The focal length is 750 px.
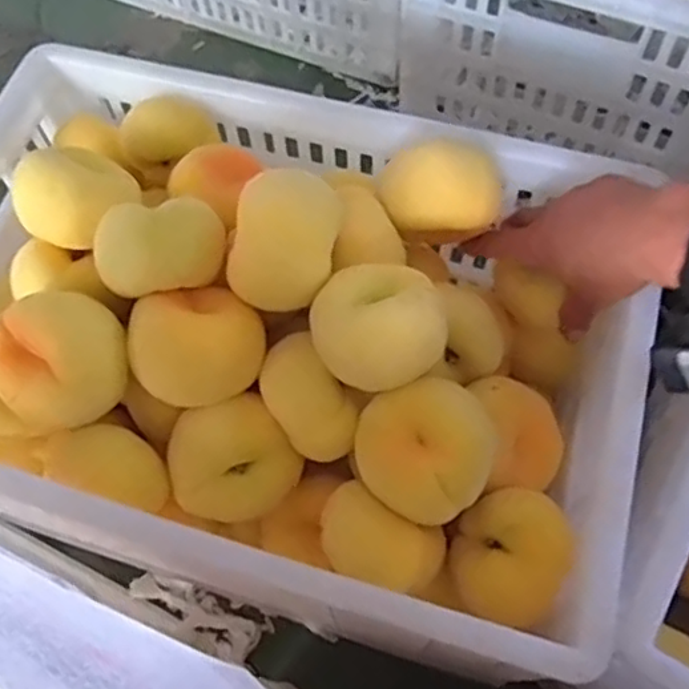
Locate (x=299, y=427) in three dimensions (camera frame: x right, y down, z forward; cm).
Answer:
(-2.7, 5.0, 45.3)

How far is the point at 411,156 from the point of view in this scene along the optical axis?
46.5 centimetres

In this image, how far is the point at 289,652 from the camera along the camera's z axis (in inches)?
23.91

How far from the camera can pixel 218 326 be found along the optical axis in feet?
1.48

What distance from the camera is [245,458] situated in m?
0.46

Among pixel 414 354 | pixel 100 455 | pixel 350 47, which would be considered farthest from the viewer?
pixel 350 47

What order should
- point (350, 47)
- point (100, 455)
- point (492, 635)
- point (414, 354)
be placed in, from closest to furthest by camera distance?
1. point (492, 635)
2. point (414, 354)
3. point (100, 455)
4. point (350, 47)

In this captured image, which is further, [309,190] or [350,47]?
[350,47]

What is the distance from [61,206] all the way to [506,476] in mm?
317

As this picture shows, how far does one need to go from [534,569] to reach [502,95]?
46.7cm

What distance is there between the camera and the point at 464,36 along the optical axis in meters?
0.66

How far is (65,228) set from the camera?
467 millimetres

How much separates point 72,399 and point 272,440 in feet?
0.39

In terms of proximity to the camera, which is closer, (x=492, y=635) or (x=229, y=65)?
(x=492, y=635)

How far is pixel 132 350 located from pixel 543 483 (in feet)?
0.85

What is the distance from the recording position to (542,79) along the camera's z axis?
0.68m

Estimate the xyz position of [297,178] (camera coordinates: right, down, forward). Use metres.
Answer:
(-0.028, -0.097, 0.433)

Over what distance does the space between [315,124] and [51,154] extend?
180mm

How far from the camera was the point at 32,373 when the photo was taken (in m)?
0.43

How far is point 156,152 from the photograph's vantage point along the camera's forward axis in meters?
0.52

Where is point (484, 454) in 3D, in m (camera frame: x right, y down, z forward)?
(0.078, 0.061, 0.420)

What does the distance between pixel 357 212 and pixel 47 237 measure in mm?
199

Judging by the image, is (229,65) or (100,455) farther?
(229,65)
